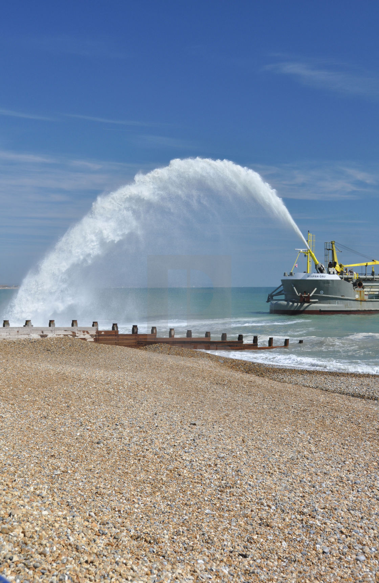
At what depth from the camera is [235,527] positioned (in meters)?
3.99

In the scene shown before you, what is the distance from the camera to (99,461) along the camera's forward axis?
5031 mm

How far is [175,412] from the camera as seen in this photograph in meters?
7.59

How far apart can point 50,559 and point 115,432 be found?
3106mm

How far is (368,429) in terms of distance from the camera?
298 inches

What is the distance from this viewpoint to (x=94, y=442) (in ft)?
18.4

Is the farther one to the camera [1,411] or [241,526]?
[1,411]

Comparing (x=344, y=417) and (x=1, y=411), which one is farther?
(x=344, y=417)

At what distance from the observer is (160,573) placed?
10.5 feet

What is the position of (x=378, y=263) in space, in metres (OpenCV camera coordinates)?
(26.48, -3.86, 57.25)

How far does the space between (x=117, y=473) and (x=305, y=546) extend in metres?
2.17

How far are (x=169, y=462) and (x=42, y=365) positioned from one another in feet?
20.0

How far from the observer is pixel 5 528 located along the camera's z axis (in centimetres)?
320

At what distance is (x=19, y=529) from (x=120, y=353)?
1033 centimetres

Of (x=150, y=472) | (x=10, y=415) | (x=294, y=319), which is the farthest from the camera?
(x=294, y=319)

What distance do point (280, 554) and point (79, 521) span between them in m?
1.82

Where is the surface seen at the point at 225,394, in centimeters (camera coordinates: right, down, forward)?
(83, 239, 947)

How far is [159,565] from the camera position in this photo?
129 inches

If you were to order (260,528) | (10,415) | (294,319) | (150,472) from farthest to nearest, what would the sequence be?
(294,319) → (10,415) → (150,472) → (260,528)

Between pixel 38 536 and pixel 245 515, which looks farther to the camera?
pixel 245 515

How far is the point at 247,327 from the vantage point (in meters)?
32.9

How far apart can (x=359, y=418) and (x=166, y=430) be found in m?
4.20

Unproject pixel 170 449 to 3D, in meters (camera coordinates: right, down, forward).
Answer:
(-0.26, 2.20, 5.68)
